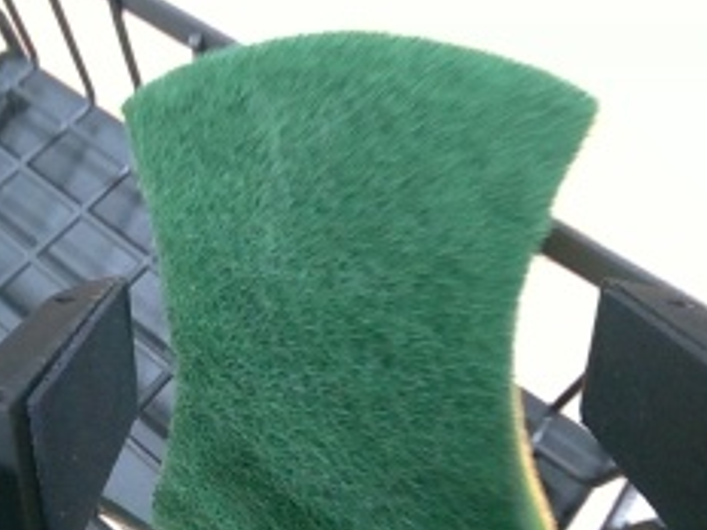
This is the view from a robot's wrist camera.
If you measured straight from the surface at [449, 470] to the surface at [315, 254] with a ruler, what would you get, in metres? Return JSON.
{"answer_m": 0.042}
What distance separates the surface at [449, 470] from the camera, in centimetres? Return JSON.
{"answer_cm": 10.8}
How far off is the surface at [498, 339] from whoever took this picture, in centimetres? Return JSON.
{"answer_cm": 10.5}
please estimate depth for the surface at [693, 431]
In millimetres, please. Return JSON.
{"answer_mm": 78}
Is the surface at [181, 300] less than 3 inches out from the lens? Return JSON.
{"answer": false}
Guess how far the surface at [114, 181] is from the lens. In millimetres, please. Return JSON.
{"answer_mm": 198}
